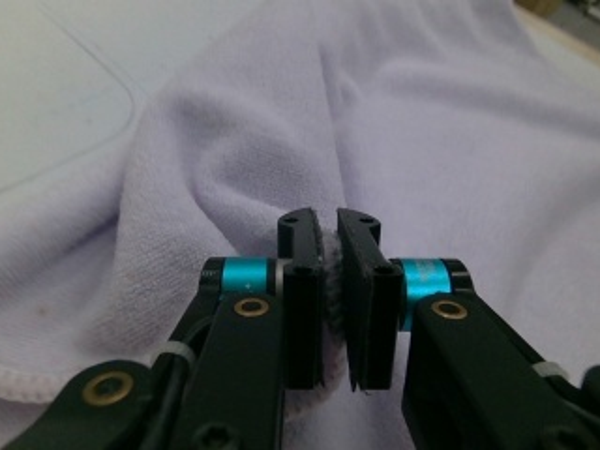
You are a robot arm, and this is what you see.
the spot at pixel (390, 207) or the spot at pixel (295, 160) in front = spot at pixel (295, 160)
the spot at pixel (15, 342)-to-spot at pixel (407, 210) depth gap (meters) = 0.086
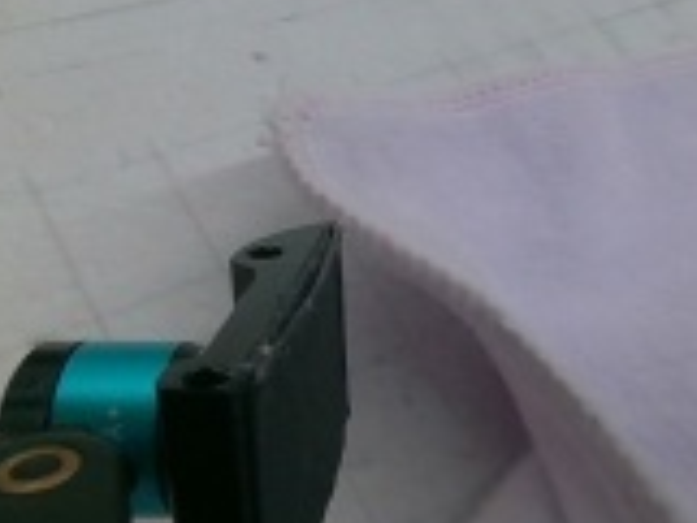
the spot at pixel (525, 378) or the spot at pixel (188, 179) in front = spot at pixel (525, 378)
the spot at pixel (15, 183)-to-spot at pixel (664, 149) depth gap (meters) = 0.029
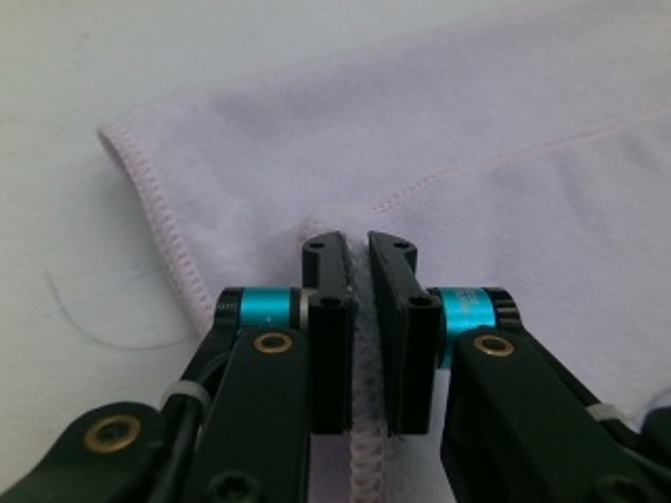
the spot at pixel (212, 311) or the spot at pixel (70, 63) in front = spot at pixel (212, 311)
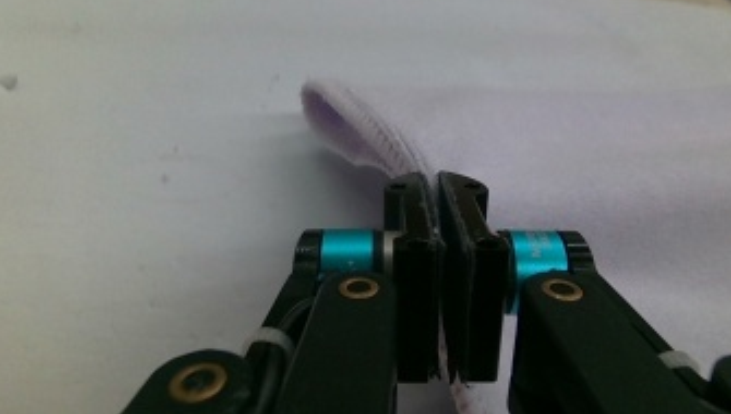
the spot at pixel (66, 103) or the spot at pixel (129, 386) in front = spot at pixel (129, 386)
